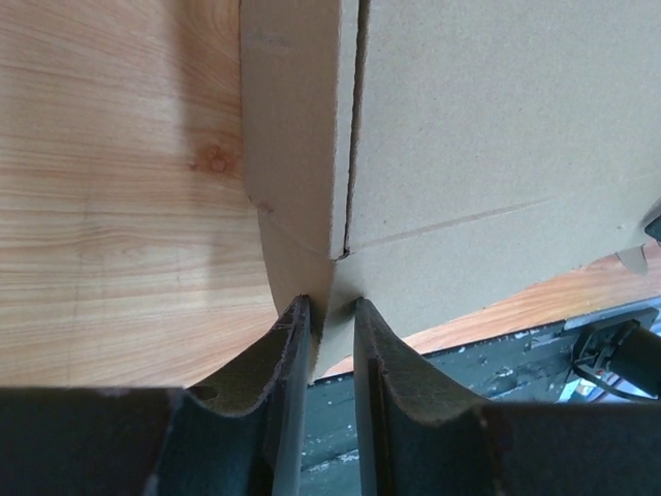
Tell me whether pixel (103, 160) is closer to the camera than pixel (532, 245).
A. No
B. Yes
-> B
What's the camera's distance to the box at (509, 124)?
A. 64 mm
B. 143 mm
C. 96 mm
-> B
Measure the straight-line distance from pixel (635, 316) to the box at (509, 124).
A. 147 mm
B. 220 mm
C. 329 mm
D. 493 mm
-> D
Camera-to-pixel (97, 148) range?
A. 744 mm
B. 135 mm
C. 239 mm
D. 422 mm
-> B
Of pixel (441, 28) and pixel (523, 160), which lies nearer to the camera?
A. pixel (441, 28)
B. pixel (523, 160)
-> A
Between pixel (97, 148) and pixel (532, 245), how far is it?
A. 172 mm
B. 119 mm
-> A
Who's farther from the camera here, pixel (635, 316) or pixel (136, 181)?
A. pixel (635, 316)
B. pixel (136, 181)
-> A
